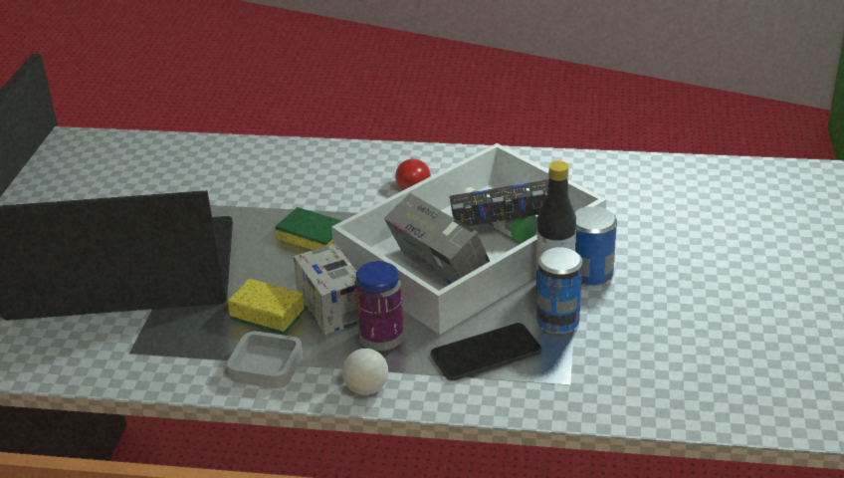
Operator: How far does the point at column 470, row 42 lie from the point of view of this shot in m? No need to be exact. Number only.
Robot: 4.6
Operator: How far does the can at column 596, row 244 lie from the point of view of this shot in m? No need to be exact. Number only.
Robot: 1.9
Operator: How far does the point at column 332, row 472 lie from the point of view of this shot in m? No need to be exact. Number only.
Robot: 2.8
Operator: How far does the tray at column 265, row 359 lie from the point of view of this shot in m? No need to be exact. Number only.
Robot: 1.9
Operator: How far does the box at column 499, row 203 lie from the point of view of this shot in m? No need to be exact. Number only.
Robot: 2.0
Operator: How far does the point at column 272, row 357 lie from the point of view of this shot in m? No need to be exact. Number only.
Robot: 1.9
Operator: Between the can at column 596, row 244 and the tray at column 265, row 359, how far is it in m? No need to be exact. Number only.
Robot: 0.5
